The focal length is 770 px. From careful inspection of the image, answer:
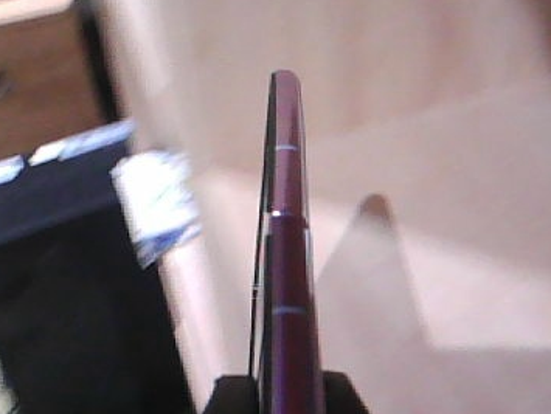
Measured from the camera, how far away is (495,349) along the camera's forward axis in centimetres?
27.3

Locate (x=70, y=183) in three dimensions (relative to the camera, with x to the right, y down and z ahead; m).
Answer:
(-0.356, -0.040, 1.347)

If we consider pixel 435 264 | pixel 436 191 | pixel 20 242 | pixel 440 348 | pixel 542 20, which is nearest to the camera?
pixel 440 348

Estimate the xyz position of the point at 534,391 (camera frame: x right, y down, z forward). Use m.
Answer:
(0.087, 0.062, 0.255)

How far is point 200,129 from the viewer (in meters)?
0.36

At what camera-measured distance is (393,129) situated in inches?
15.72

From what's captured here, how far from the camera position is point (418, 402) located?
0.845 feet

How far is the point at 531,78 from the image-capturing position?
1.357 feet

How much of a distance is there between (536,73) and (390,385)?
0.732 ft

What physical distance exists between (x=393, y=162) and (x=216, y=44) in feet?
0.34

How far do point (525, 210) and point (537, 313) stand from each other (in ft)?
0.21

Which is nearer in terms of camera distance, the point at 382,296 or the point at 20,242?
the point at 382,296

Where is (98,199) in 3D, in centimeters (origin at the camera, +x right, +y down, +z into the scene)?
(-29.6, -1.3, 129.7)

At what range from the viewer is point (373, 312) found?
29.6 cm

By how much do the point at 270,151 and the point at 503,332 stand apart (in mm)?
152

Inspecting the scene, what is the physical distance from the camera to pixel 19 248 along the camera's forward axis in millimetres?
1262

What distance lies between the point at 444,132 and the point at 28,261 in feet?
3.37

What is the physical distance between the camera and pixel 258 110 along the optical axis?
36.4 centimetres

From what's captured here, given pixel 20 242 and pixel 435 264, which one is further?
pixel 20 242

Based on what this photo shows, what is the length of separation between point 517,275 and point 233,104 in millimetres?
146

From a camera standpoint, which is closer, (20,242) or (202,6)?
(202,6)

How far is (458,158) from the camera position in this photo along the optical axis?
1.219 ft

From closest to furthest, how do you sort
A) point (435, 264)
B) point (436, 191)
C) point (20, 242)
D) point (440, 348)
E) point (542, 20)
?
point (440, 348) < point (435, 264) < point (436, 191) < point (542, 20) < point (20, 242)
